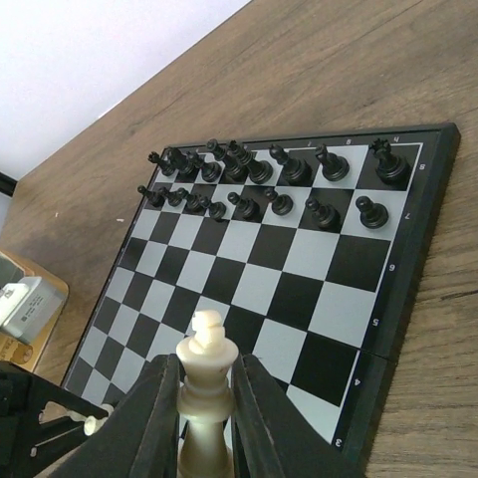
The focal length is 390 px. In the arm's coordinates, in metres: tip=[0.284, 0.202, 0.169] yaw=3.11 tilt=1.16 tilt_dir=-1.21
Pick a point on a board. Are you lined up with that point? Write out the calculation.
Board: pixel (316, 301)
Spot straight below the gripper: (408, 436)
Offset right in the picture: about -0.028 m
Offset up in the picture: about 0.074 m
Picture right, in the arm's axes = (cos(yaw), sin(yaw)) = (cos(3.11), sin(3.11)) = (-1.000, 0.032)
Picture up, in the arm's axes = (-sin(yaw), cos(yaw)) = (-0.032, -1.000)
Move = offset right * picture right + offset up * picture up = -0.028 * (-1.000, 0.032) + 0.074 * (-0.032, -1.000) = (0.026, -0.075) m
Target = tip + move = (0.284, 0.202) + (0.026, -0.075) = (0.310, 0.127) m
Length of the move = sqrt(0.026^2 + (-0.075)^2) = 0.079 m
Lined up (within 0.02 m)? 0.079 >= 0.02, so no
